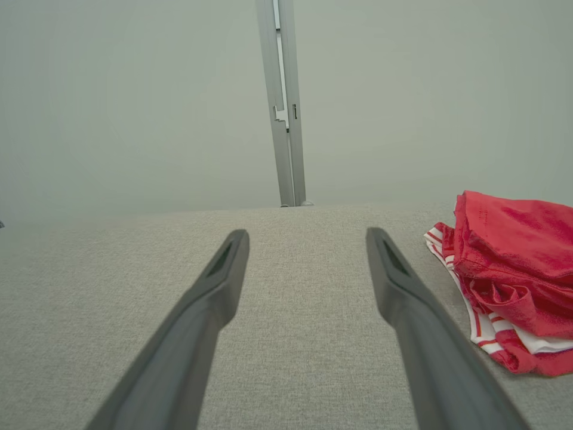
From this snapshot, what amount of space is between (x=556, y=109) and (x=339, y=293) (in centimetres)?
67.5

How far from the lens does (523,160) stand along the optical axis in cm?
64.7

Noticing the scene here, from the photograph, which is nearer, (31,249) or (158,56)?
(31,249)

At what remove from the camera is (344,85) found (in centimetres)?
62.7

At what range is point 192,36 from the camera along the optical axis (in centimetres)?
61.0

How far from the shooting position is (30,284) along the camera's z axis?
0.368 meters

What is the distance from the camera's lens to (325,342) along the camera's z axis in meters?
0.245

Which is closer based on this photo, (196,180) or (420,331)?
(420,331)

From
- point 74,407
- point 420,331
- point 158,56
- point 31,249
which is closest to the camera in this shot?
point 420,331

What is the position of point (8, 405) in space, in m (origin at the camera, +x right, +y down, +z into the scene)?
(-0.220, 0.150, 0.224)

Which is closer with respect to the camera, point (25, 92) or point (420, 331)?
point (420, 331)

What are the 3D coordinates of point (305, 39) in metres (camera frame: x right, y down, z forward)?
(0.038, -0.360, 0.596)

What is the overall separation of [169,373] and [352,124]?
671 mm

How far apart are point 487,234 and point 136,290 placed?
0.362 m

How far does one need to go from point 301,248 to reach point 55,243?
392 mm

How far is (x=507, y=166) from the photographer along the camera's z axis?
25.86 inches

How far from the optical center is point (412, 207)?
0.455m

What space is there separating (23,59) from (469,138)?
1.043m

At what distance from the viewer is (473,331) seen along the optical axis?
24.1cm

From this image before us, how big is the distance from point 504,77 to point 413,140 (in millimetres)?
212

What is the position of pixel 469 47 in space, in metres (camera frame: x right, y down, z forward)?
(0.368, -0.338, 0.566)

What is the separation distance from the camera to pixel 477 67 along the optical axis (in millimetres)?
581

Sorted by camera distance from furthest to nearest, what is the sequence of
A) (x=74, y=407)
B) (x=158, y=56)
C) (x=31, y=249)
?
(x=158, y=56) > (x=31, y=249) > (x=74, y=407)
